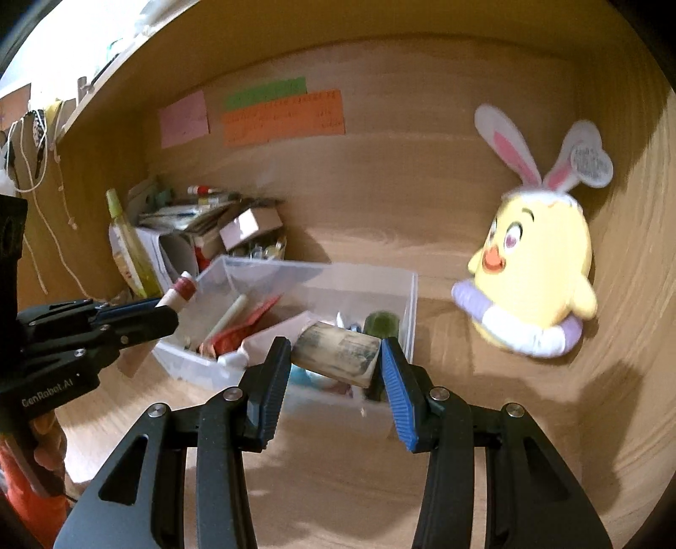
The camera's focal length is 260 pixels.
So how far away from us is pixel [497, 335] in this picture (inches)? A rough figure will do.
~8 in.
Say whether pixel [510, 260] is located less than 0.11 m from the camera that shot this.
No.
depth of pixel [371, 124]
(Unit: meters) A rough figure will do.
~0.29 m.
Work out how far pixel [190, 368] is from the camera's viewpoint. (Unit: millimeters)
~222 mm.
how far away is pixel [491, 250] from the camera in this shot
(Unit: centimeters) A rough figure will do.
~24 cm.
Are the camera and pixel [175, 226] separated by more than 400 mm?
No.
